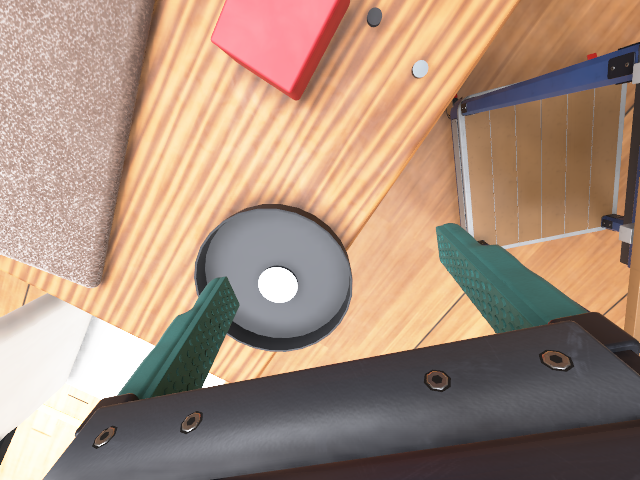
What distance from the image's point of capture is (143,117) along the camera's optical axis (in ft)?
1.622

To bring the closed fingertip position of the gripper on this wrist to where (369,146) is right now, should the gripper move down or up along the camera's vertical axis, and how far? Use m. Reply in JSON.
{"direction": "up", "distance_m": 0.176}

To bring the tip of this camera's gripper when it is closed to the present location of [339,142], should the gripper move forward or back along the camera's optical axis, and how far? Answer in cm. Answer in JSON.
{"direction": "forward", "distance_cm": 34.0}

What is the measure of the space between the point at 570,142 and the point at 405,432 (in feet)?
4.566

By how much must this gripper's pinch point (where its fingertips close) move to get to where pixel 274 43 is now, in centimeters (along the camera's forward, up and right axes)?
(21.1, 26.5, -6.4)

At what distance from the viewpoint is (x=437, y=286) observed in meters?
1.425

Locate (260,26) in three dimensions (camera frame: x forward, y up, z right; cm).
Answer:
(35.8, 26.7, -7.5)

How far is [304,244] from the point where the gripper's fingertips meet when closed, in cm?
40.1

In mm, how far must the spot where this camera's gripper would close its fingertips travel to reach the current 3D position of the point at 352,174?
384

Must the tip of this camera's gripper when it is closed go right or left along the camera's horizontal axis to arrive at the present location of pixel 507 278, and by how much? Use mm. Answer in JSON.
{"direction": "right", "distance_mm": 54}

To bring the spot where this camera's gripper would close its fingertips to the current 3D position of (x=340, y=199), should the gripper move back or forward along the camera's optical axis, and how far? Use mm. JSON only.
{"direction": "forward", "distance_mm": 372}

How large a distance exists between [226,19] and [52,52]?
1.012 feet

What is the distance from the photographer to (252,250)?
1.838 ft

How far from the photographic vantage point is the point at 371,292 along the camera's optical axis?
1453 millimetres

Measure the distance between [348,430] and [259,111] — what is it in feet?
1.677

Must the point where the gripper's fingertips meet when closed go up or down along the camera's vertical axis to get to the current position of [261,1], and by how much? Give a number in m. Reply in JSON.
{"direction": "up", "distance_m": 0.307}

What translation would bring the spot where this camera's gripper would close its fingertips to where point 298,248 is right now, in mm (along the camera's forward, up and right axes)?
(402, -2, -47)

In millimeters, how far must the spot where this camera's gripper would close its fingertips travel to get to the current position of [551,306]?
94

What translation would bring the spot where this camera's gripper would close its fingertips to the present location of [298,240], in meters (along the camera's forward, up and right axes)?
(0.397, 0.014, -0.047)

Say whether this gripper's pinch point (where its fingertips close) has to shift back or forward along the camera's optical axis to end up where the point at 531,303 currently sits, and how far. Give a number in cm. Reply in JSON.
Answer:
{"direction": "back", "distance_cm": 7.2}
